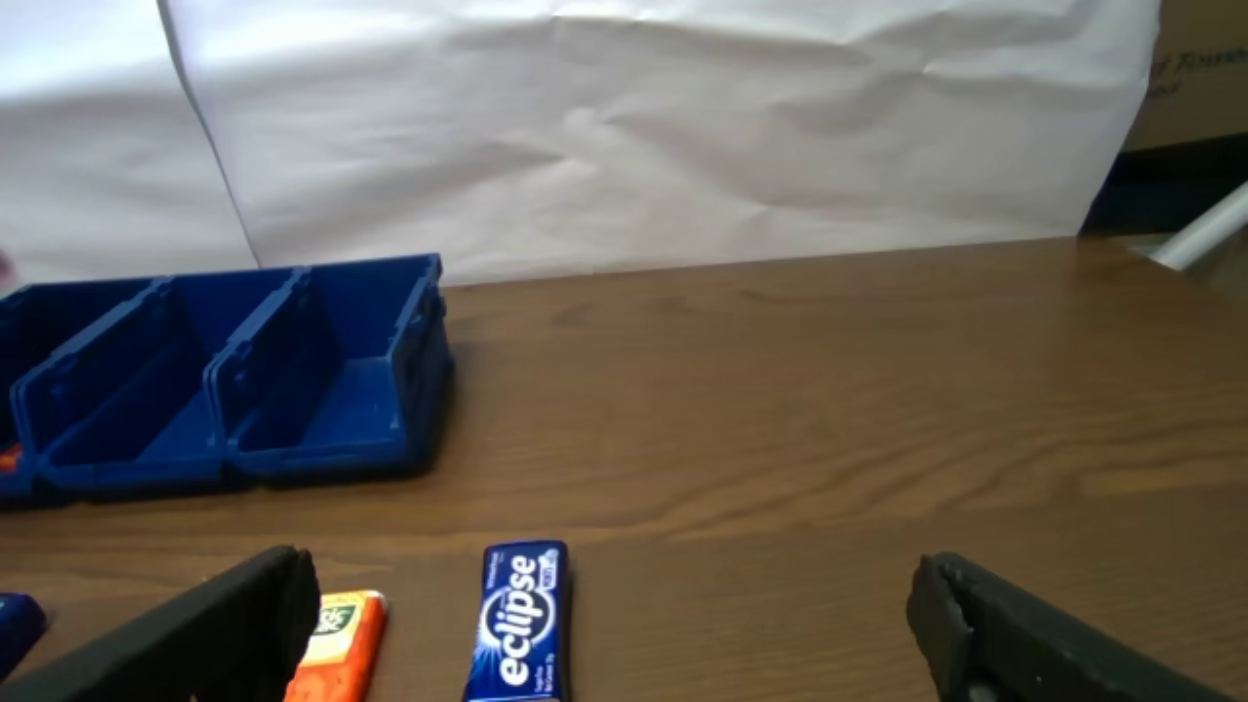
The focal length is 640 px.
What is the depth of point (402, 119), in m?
0.53
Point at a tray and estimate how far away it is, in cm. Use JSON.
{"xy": [332, 390], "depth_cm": 45.7}
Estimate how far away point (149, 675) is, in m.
0.06
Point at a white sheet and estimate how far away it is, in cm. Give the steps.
Position in the image: (644, 137)
Edges: (215, 142), (1122, 142)
Size in pixels = 1122 - 215 = 907 px
Actual size ~ 81.3 cm
Distance from the camera = focal length * actual size / size in pixels = 640 * 81.3 / 907 = 57.4 cm
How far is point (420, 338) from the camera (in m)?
0.40
